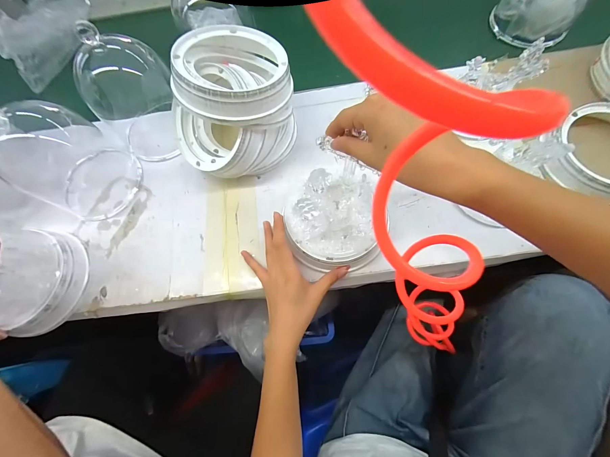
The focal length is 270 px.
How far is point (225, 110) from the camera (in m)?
0.311
